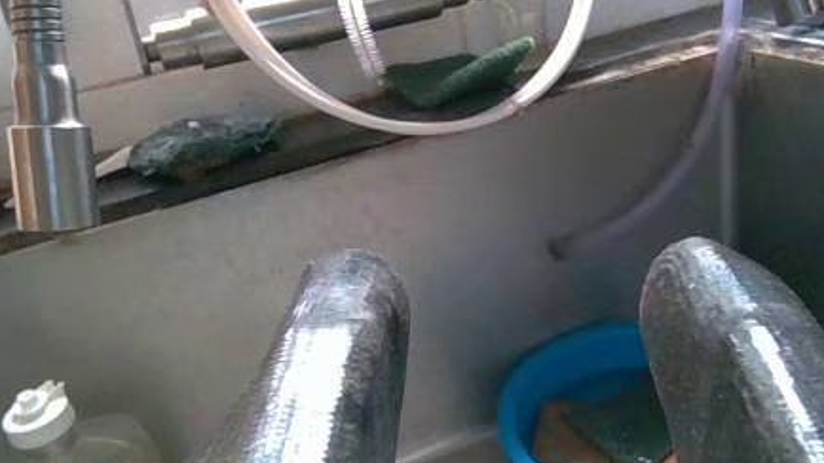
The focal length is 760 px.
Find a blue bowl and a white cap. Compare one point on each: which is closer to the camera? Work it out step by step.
Blue bowl: pixel (553, 374), depth: about 47.9 cm
White cap: pixel (38, 418), depth: about 33.2 cm
Depths: 33.2 < 47.9
Closer to the camera: white cap
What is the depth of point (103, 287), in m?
0.378
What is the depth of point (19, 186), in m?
0.224
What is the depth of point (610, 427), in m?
0.453
